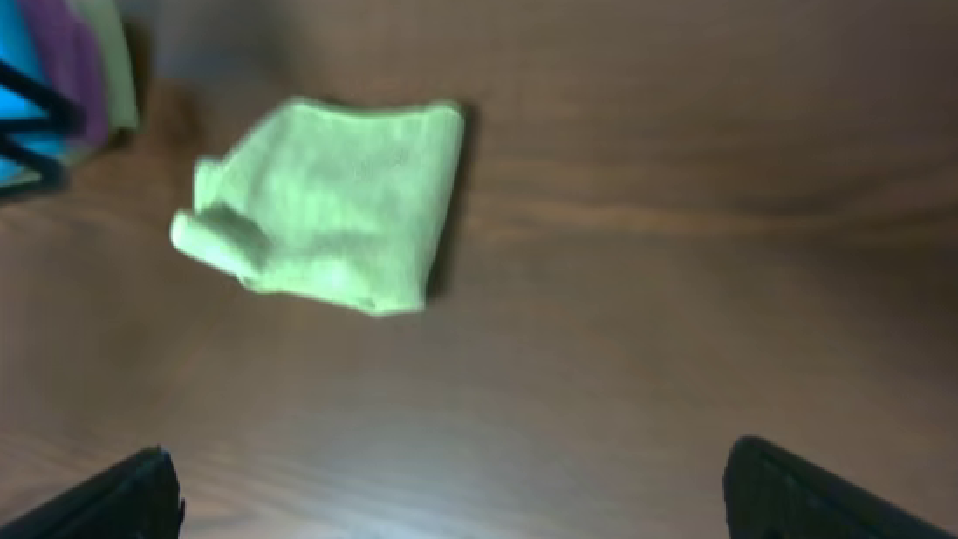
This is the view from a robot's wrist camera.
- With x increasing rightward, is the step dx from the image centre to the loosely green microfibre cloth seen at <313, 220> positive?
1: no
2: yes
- 1
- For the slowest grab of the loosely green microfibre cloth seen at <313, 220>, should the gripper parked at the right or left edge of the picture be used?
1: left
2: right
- 2
